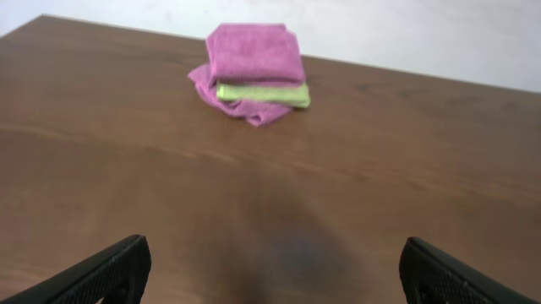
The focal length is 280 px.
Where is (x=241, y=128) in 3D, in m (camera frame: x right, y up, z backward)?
(-0.050, 0.037, -0.435)

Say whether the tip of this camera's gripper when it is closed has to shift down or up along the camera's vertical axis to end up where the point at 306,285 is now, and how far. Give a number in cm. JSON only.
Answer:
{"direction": "down", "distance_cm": 10.5}

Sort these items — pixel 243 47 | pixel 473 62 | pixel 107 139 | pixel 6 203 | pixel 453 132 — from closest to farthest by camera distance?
pixel 6 203 < pixel 107 139 < pixel 243 47 < pixel 453 132 < pixel 473 62

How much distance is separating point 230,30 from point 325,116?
8.38 inches

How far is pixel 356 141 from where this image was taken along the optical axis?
44.8 centimetres

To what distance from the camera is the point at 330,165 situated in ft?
1.33

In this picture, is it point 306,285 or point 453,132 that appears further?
point 453,132

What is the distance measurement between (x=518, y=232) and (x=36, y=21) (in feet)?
3.13

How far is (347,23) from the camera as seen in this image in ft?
1.99

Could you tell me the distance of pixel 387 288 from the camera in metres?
0.29

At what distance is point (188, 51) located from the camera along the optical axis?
1.889ft

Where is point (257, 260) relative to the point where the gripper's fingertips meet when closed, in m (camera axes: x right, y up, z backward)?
(-0.016, -0.084, -0.202)

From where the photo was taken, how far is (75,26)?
596mm

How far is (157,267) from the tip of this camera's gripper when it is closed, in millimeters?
235

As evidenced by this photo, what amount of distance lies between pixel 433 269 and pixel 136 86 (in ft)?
1.68

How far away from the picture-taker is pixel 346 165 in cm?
40.8

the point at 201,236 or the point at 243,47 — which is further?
the point at 243,47

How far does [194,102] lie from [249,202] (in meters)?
0.21

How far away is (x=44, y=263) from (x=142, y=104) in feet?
0.85

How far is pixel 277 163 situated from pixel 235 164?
0.197ft

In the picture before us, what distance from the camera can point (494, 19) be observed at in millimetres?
583

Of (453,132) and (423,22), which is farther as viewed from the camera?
(423,22)

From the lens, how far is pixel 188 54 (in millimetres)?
570

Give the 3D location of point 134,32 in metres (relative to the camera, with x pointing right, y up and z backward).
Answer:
(-0.309, 0.269, -0.610)

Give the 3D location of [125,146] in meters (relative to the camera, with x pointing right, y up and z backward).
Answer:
(-0.206, 0.008, -0.382)

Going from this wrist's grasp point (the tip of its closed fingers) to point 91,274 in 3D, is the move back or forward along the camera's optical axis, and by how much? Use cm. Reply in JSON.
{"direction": "back", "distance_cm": 2.8}

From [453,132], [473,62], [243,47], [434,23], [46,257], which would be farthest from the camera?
[473,62]
